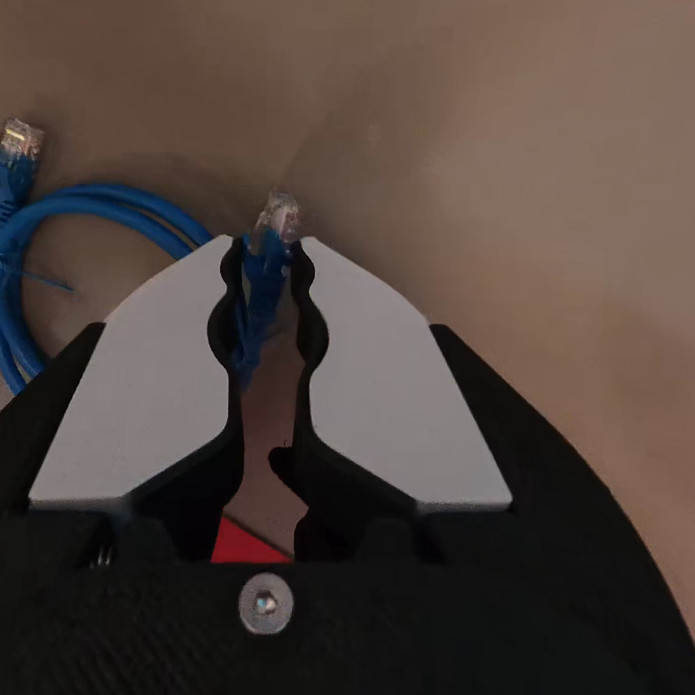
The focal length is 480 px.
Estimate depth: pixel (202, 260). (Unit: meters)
Somewhere near 0.108 m.
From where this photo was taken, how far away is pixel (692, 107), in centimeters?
It's 13.4 cm away.
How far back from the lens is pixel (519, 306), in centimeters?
Maybe 16.5 cm.
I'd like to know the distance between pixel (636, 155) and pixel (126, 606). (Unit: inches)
6.2 in
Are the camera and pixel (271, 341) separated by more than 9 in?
no
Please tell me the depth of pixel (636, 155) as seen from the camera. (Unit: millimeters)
Depth: 140 mm.
